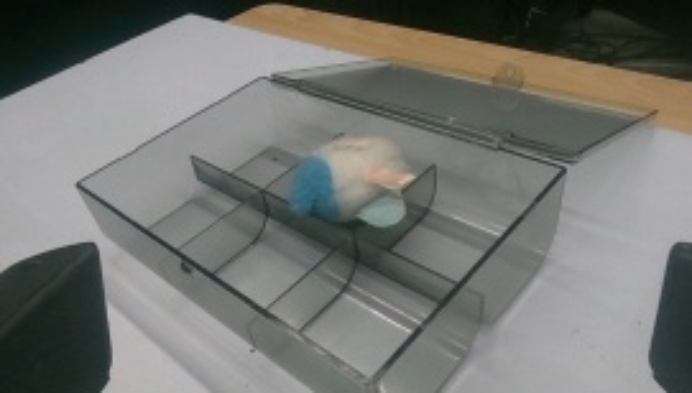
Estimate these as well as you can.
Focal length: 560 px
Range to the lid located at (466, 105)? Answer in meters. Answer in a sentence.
The lid located at (466, 105) appears at a camera distance of 0.349m.
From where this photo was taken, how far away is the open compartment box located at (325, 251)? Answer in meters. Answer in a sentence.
The open compartment box located at (325, 251) sits 0.255m from the camera.
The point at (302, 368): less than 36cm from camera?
yep
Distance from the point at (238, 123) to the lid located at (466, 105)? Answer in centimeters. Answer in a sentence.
Measured in 3D, the distance from the lid located at (466, 105) to the point at (238, 123) is 13.9cm.
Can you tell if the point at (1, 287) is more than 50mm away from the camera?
yep
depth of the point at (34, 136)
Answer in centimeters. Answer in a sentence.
In camera coordinates, the point at (34, 136) has a depth of 40.7cm.
